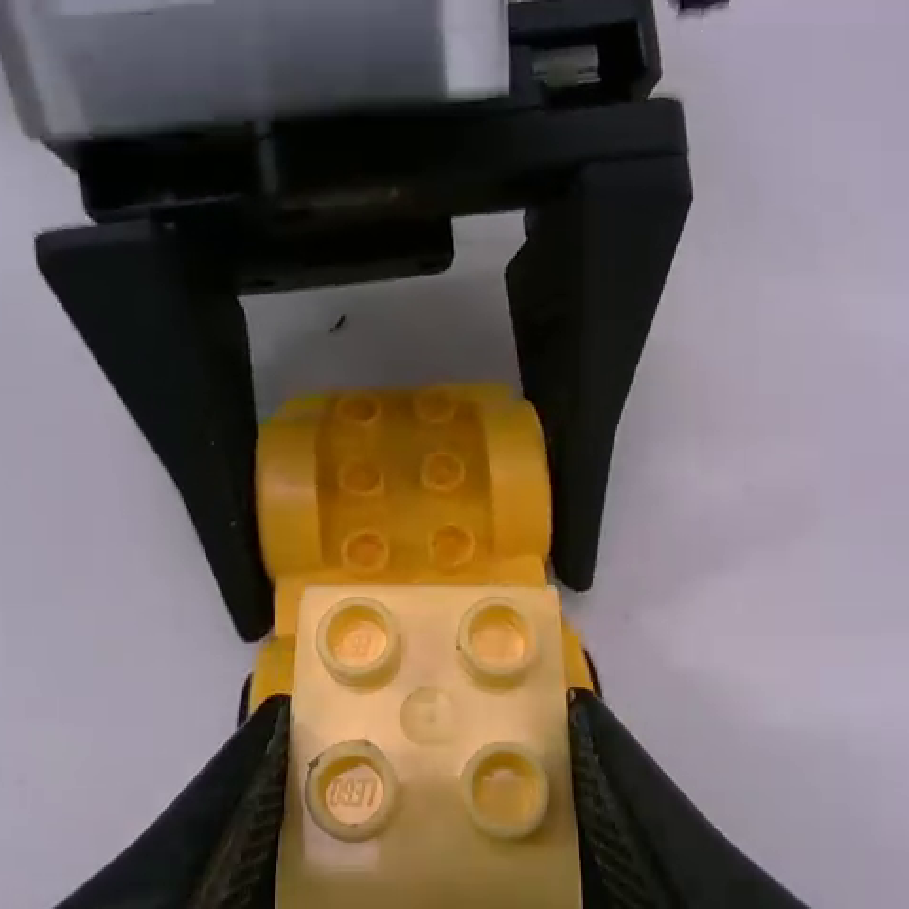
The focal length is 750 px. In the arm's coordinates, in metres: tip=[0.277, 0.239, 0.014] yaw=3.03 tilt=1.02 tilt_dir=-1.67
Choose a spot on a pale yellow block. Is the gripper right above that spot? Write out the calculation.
Pale yellow block: at (427, 766)
Spot straight below the gripper: (433, 735)
Offset right in the picture: about 0.000 m
Offset up in the picture: about -0.006 m
Picture right, in the arm's axes = (cos(yaw), sin(yaw)) = (cos(3.03), sin(3.03)) = (-0.994, 0.111)
Picture up, in the arm's axes = (-sin(yaw), cos(yaw)) = (-0.111, -0.994)
Move = offset right * picture right + offset up * picture up = 0.000 * (-0.994, 0.111) + (-0.006) * (-0.111, -0.994) = (0.001, 0.006) m
Goal = tip + move = (0.277, 0.239) + (0.001, 0.006) = (0.278, 0.245) m
Distance to move = sqrt(0.001^2 + 0.006^2) = 0.006 m
Lined up (within 0.02 m)? 0.006 < 0.02, so yes
